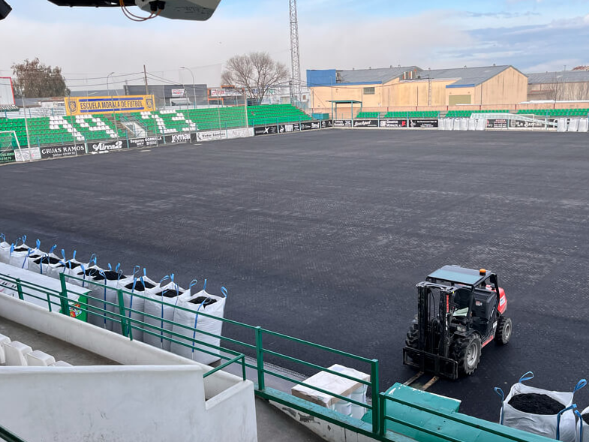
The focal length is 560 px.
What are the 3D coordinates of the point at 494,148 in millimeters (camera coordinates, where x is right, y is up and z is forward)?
(13844, 4995, 38672)

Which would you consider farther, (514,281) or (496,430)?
(514,281)

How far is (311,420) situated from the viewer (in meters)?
7.29

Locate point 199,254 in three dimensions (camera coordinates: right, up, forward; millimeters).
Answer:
(-2712, -944, 16203)

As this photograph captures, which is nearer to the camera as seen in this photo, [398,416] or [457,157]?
[398,416]

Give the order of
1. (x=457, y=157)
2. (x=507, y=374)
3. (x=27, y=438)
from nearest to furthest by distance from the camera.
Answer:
1. (x=27, y=438)
2. (x=507, y=374)
3. (x=457, y=157)

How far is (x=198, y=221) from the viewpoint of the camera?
65.9 feet

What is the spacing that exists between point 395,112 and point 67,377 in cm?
6671

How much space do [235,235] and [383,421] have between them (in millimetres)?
12160

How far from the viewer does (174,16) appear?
26.4 ft

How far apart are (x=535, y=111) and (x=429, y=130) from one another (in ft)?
50.6

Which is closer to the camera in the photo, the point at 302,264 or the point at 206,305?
the point at 206,305

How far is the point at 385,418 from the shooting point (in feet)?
21.3

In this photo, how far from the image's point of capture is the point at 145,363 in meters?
7.36

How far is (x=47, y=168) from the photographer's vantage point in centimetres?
3583

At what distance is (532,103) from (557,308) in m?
74.1

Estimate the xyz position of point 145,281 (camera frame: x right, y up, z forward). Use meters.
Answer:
(-2.82, -1.16, 10.83)

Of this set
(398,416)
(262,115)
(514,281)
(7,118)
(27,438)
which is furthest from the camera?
(262,115)

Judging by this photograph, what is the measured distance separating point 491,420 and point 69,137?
4751 centimetres

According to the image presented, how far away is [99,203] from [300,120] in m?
45.1

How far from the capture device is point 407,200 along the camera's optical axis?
2237cm

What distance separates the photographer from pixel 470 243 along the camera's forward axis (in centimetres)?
1613

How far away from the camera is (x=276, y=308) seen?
12096 millimetres
